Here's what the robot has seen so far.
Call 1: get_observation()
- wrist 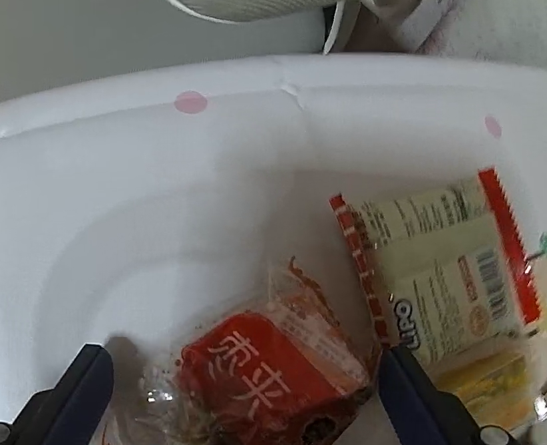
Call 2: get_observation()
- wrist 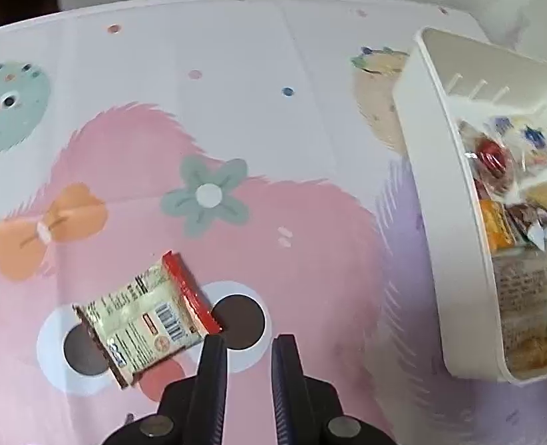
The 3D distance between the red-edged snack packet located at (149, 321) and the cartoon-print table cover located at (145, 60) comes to 0.256 m.
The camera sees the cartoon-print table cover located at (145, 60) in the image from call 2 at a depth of 0.380 m.
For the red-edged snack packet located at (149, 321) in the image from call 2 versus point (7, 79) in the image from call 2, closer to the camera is the red-edged snack packet located at (149, 321) in the image from call 2.
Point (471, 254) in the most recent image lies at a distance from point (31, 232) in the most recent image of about 0.346 m.
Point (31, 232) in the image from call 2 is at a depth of 0.299 m.
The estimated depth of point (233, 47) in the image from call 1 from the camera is 0.407 m.
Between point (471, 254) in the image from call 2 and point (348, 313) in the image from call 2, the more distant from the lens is point (348, 313) in the image from call 2.
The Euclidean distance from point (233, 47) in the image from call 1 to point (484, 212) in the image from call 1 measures 0.336 m.
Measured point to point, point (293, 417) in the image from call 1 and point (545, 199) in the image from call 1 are 0.179 m apart.
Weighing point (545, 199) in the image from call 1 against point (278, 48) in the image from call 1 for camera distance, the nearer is point (545, 199) in the image from call 1.
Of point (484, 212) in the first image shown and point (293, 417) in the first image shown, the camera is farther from point (484, 212) in the first image shown.
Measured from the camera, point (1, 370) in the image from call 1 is 0.108 m away.
